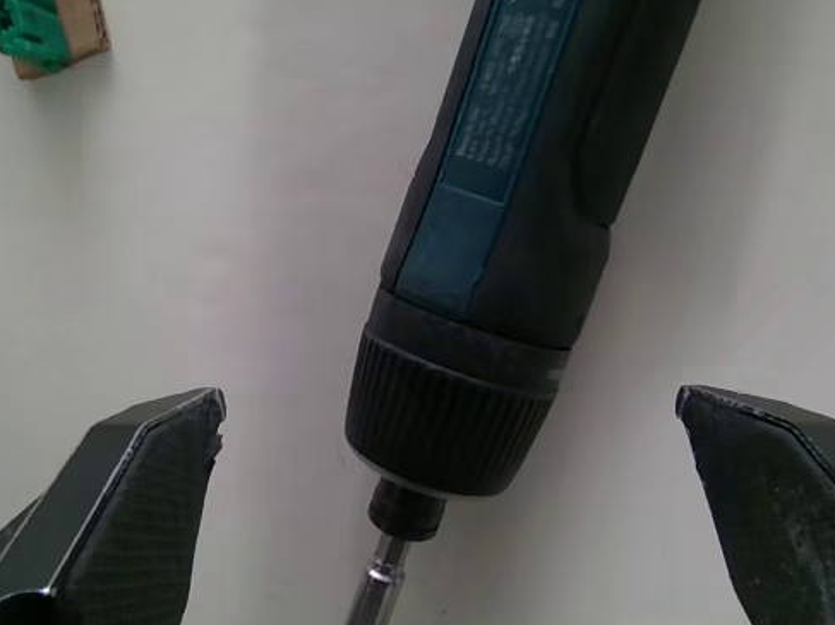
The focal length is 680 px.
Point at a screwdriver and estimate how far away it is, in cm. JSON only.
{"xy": [573, 40], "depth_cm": 9.8}
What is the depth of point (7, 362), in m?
0.178
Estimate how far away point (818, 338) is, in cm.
12.3
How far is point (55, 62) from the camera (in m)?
0.149
